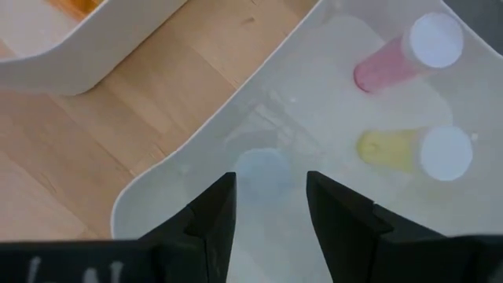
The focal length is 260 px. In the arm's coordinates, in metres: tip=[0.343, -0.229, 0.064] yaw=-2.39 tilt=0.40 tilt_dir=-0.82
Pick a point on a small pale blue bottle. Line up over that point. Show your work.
Small pale blue bottle: pixel (263, 174)
Going straight down, the gripper lands at: (267, 173)
Error right in the image ≈ -0.003 m
Error up in the image ≈ -0.002 m
Image right, in the arm's axes = (cos(yaw), sin(yaw)) = (cos(-2.39), sin(-2.39)) = (-0.731, -0.683)
Image up, in the arm's axes = (-sin(yaw), cos(yaw)) = (0.683, -0.731)
Move = error right · image right + error up · image up = -0.003 · (-0.731, -0.683) + (-0.002) · (0.683, -0.731) = (0.001, 0.004) m
Goal = tip + move = (0.343, -0.229) + (0.001, 0.004) = (0.344, -0.225) m
Length of the move = √(0.001² + 0.004²) = 0.004 m
Lined up already (within 0.02 m)? 0.004 < 0.02, so yes
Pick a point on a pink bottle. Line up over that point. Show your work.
Pink bottle: pixel (390, 67)
Going straight down, the gripper lands at: (267, 173)
Error right in the image ≈ 0.063 m
Error up in the image ≈ 0.060 m
Image right, in the arm's axes = (cos(yaw), sin(yaw)) = (cos(-2.39), sin(-2.39)) = (-0.731, -0.683)
Image up, in the arm's axes = (-sin(yaw), cos(yaw)) = (0.683, -0.731)
Move = error right · image right + error up · image up = 0.063 · (-0.731, -0.683) + 0.060 · (0.683, -0.731) = (-0.005, -0.087) m
Goal = tip + move = (0.343, -0.229) + (-0.005, -0.087) = (0.338, -0.316) m
Length of the move = √((-0.005)² + (-0.087)²) = 0.087 m
Lined up already (within 0.02 m)? 0.087 ≥ 0.02, so no
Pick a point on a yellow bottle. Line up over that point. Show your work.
Yellow bottle: pixel (393, 149)
Going straight down, the gripper lands at: (267, 173)
Error right in the image ≈ 0.067 m
Error up in the image ≈ 0.016 m
Image right, in the arm's axes = (cos(yaw), sin(yaw)) = (cos(-2.39), sin(-2.39)) = (-0.731, -0.683)
Image up, in the arm's axes = (-sin(yaw), cos(yaw)) = (0.683, -0.731)
Move = error right · image right + error up · image up = 0.067 · (-0.731, -0.683) + 0.016 · (0.683, -0.731) = (-0.038, -0.057) m
Goal = tip + move = (0.343, -0.229) + (-0.038, -0.057) = (0.305, -0.286) m
Length of the move = √((-0.038)² + (-0.057)²) = 0.069 m
Lined up already (within 0.02 m)? 0.069 ≥ 0.02, so no
